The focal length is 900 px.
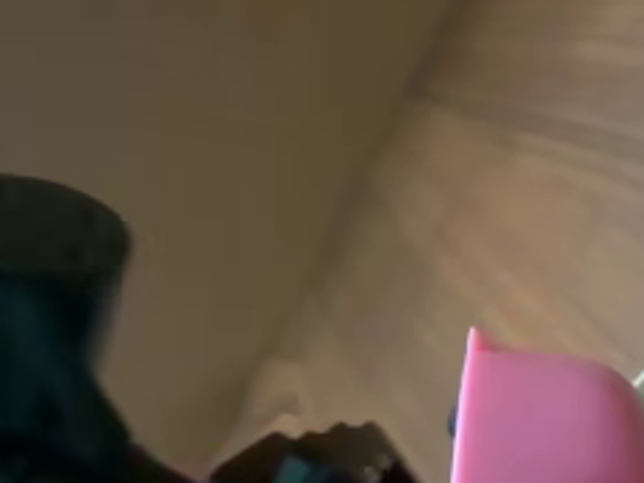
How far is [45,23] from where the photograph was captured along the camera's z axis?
2.774ft

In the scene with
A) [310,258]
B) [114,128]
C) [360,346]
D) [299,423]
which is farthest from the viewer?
[310,258]

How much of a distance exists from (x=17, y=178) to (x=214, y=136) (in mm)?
592

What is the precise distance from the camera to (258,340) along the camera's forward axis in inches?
38.08

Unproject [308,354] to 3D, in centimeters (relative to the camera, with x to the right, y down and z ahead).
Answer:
(-1.1, 10.9, 86.3)

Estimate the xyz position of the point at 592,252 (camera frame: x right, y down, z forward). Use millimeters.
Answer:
(150, 6, 481)

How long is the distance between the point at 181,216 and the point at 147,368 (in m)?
0.17

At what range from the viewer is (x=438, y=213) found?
27.89 inches

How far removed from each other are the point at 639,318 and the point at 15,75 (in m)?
0.63

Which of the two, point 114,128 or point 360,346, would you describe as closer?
point 360,346

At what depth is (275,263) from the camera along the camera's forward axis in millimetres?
940

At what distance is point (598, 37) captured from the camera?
581 millimetres

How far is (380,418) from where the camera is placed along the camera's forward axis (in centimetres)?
65.0

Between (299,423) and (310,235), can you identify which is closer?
(299,423)

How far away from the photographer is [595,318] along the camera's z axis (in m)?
0.45

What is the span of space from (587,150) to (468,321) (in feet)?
0.45

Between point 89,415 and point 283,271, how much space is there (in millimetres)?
661

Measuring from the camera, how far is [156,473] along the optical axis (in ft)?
0.99

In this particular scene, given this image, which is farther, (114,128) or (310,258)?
(310,258)

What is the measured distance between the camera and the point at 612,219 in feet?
1.56

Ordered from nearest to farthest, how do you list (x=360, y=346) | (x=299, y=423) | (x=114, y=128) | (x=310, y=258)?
(x=360, y=346)
(x=299, y=423)
(x=114, y=128)
(x=310, y=258)

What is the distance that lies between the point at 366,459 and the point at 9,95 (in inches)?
26.37

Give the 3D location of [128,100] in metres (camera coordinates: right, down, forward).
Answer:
(-0.171, -0.127, 0.872)
